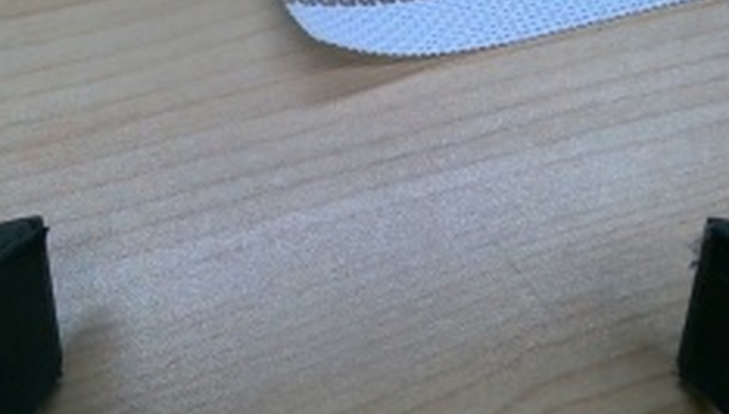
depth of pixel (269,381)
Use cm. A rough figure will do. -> About 9 centimeters.
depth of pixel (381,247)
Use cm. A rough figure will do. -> About 11 centimeters.
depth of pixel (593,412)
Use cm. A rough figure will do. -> About 10 centimeters.
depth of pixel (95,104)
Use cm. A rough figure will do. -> About 11 centimeters.
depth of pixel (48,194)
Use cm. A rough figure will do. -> About 10 centimeters.
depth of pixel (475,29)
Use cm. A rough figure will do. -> About 13 centimeters.
